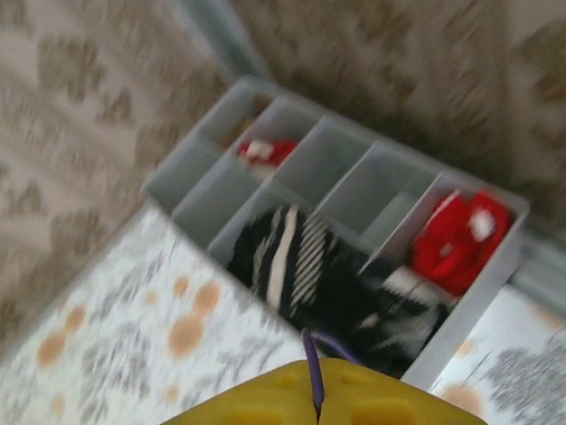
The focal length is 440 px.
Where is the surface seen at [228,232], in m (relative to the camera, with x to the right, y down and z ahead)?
(-0.044, 0.016, 0.365)

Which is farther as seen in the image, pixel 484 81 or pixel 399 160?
pixel 399 160

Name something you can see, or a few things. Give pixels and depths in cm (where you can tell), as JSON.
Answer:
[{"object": "grey divided tray", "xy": [470, 309], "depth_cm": 27.5}, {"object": "short purple strand", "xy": [310, 359]}]

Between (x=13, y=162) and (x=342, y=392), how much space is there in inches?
19.34

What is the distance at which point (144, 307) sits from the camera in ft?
1.533

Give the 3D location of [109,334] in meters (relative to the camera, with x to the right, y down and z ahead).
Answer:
(-0.183, 0.129, 0.470)

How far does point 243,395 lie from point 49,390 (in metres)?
0.485

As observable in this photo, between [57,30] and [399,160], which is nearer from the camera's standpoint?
[399,160]

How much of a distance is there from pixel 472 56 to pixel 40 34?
39.1 cm

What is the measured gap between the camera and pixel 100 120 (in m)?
0.498

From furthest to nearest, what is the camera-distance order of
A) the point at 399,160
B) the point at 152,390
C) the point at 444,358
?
the point at 152,390 > the point at 399,160 > the point at 444,358

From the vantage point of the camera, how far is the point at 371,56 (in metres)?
0.339

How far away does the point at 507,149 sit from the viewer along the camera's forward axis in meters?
0.300

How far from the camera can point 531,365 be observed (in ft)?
0.943

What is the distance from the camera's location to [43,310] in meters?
0.562

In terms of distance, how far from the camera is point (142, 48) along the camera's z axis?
0.490 m

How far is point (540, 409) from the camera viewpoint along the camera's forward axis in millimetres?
273

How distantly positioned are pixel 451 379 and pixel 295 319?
123 millimetres
